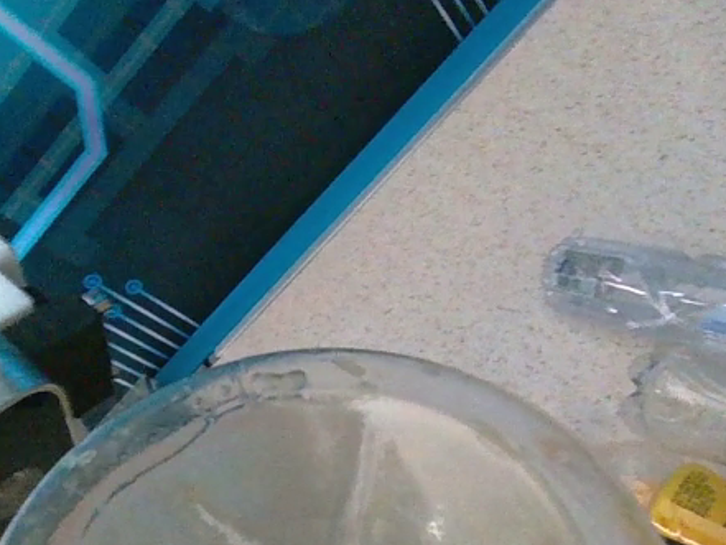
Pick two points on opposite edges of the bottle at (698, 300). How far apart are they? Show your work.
Physical span ≈ 5.2 cm
Edges: (691, 344), (707, 255)
Apparent span = √((707 - 691)² + (344 - 255)²) = 90 px
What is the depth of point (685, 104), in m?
0.47
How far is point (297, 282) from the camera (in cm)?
66.8
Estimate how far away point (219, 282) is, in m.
0.74
